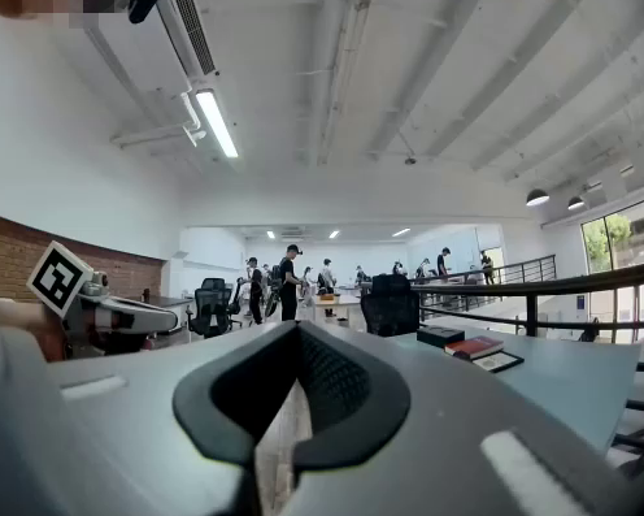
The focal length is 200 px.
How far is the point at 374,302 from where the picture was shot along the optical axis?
157.5 centimetres

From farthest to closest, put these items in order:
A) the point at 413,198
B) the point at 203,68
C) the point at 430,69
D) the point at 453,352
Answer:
the point at 413,198 → the point at 430,69 → the point at 203,68 → the point at 453,352

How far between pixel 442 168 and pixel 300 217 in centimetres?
364.3

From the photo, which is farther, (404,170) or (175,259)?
(404,170)

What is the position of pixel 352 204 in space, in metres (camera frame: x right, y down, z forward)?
(0.616, -1.037, 3.747)

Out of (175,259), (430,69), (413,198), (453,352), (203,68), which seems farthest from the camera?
(413,198)

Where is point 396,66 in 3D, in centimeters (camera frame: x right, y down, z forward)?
(105.2, -238.1, 173.7)

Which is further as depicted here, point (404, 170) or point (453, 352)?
point (404, 170)

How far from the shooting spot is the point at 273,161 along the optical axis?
3.476 meters

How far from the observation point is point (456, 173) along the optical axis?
13.517 feet

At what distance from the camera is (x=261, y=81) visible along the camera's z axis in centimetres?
171.8

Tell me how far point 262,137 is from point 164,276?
3112 mm

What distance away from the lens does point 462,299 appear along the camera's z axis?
13.699ft

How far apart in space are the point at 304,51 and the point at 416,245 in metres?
5.400

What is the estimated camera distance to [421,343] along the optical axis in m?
1.075

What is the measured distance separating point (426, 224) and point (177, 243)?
5309mm

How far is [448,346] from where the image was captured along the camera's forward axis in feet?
2.903

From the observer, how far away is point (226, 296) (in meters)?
2.592

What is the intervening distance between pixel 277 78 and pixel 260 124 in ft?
2.724

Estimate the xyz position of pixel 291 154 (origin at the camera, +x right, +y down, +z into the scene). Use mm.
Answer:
(-557, -1958, 3318)

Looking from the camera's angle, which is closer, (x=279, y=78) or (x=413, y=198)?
(x=279, y=78)

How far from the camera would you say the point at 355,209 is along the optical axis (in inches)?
147.47

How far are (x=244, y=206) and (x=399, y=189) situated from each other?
323.5cm
